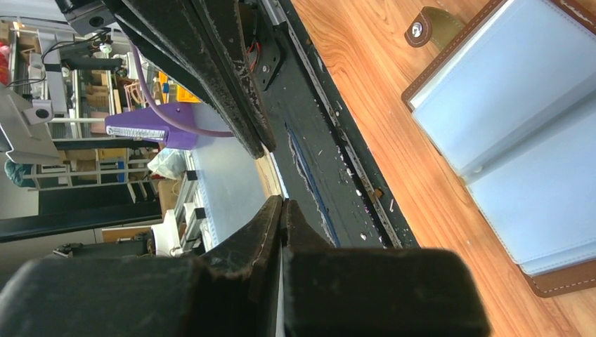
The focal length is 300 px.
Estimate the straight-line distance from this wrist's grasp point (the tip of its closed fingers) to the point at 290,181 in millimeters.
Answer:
249

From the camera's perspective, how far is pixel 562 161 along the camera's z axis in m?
0.154

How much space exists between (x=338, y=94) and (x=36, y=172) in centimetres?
579.0

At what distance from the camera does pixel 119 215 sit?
4481 millimetres

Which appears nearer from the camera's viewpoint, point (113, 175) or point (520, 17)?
point (520, 17)

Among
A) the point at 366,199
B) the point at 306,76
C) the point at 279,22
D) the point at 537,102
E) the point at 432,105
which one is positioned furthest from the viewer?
the point at 279,22

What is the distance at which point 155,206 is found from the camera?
4.766 m

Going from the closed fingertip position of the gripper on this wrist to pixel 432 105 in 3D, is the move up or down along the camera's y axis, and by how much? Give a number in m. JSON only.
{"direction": "up", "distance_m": 0.061}

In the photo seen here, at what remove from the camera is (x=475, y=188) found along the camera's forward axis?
19.1cm

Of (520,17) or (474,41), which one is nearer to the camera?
(520,17)

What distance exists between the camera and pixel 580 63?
146mm

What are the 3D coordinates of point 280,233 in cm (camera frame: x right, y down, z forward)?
(-0.5, 2.4, 10.8)

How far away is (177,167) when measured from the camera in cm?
322.3

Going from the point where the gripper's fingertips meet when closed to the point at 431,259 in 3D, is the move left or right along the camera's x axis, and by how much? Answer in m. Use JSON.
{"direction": "right", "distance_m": 0.021}

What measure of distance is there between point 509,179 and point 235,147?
1.484 ft

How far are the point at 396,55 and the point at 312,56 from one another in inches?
5.00

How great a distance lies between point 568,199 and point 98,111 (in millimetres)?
4879

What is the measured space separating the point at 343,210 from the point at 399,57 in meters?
0.158

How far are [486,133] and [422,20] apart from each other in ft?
0.272

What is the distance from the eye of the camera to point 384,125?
0.867 ft

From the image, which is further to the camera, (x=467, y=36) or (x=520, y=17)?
(x=467, y=36)

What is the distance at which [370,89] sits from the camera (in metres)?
0.275

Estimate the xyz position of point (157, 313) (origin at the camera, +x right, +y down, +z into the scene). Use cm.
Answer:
(-1.4, 1.5, 3.0)

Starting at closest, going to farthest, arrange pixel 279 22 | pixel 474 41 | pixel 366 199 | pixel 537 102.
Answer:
pixel 537 102 → pixel 474 41 → pixel 366 199 → pixel 279 22

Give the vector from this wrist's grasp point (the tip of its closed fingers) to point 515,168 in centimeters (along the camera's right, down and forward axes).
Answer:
(13.3, -1.7, 2.2)

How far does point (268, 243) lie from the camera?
0.091m

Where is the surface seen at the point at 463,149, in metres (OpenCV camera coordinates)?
(0.110, -0.011, 0.195)
